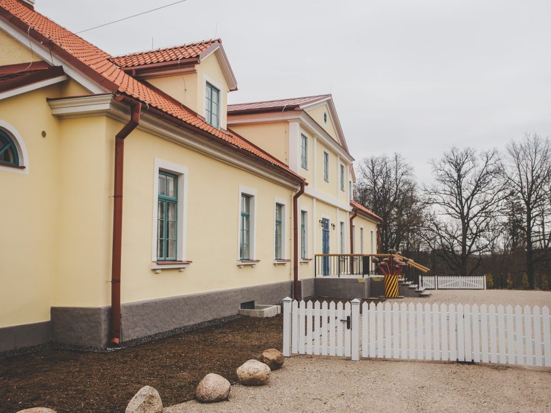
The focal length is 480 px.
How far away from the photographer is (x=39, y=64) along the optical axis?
807 centimetres

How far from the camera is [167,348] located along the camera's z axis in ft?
24.9

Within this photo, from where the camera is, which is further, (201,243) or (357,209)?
(357,209)

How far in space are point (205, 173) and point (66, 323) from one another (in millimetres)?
4145

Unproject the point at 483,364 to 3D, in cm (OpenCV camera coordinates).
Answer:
(297, 227, 675)

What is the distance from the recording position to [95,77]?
7.56 meters

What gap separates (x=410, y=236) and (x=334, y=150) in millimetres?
19806

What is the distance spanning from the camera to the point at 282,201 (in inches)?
580

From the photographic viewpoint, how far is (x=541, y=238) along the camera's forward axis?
31.7 metres

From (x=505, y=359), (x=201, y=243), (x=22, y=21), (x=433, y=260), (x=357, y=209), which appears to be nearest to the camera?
(x=505, y=359)

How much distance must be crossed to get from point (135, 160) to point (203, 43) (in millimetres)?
5835

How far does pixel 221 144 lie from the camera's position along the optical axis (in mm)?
10446

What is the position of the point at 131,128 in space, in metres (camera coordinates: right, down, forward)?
(-2.29, -1.24, 7.69)

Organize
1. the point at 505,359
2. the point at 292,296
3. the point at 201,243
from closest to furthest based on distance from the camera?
the point at 505,359, the point at 201,243, the point at 292,296

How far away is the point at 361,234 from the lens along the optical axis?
26541 mm

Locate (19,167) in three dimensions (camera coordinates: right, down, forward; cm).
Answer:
(-372, -56, 706)

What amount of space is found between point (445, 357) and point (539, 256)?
3101 centimetres

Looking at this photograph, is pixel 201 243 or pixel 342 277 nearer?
pixel 201 243

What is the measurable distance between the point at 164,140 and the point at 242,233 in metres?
4.01

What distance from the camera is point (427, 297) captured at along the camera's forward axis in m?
19.9

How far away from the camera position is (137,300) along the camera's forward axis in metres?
8.01

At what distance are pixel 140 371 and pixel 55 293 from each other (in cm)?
238

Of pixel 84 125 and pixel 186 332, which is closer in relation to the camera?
pixel 84 125
